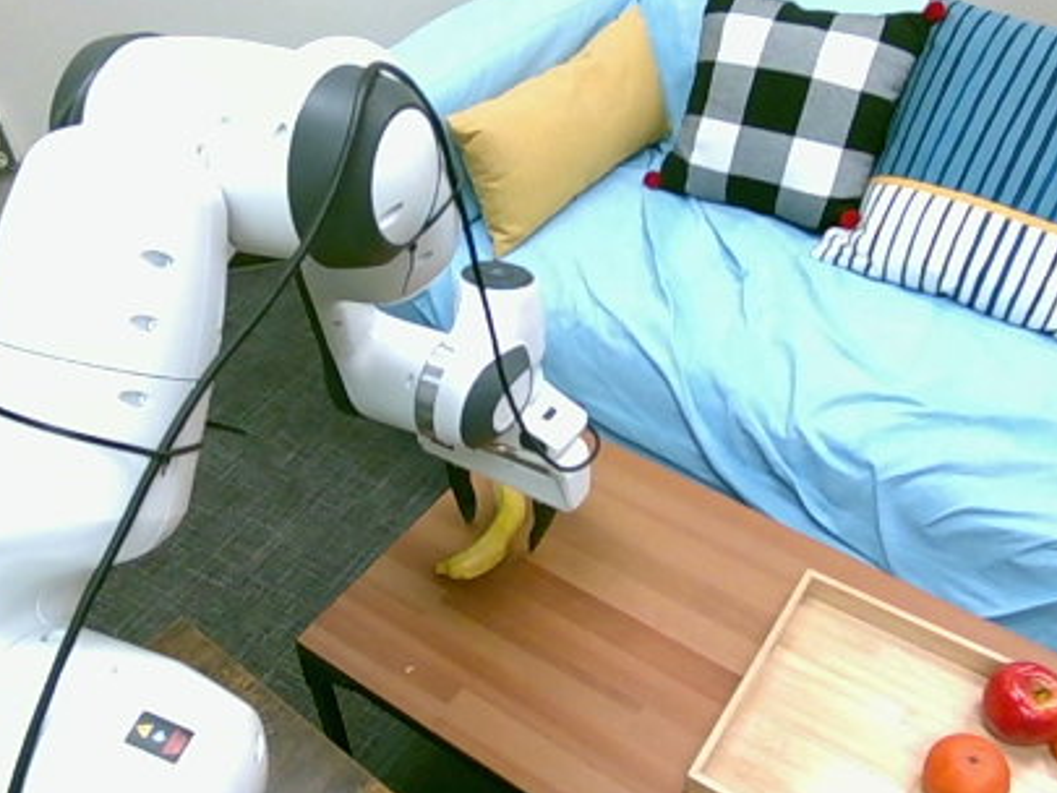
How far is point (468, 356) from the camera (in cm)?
92.3
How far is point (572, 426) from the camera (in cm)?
104.7
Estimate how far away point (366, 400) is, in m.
0.94
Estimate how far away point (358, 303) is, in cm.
78.5
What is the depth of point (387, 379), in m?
0.93
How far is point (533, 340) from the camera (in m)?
0.98
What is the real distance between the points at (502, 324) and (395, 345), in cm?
9.8
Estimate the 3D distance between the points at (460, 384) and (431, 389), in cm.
2.7
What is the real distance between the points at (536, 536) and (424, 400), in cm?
29.3
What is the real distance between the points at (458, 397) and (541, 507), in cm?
24.9
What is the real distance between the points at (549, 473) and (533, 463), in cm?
2.0
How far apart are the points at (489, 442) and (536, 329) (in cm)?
12.5
